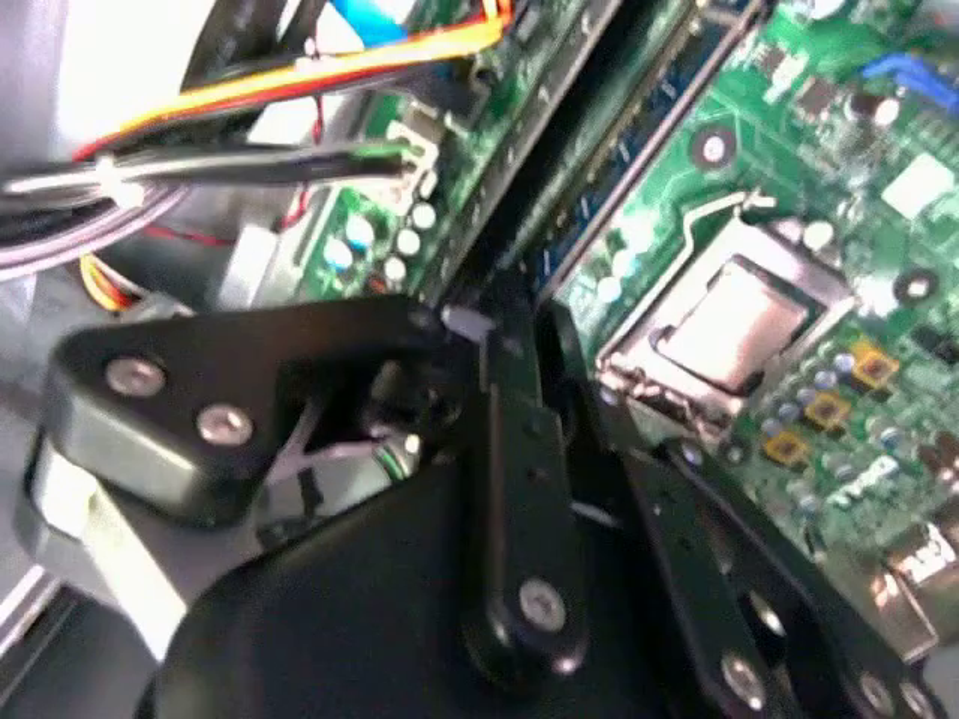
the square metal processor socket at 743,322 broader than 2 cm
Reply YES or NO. YES
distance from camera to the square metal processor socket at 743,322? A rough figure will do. 7 in
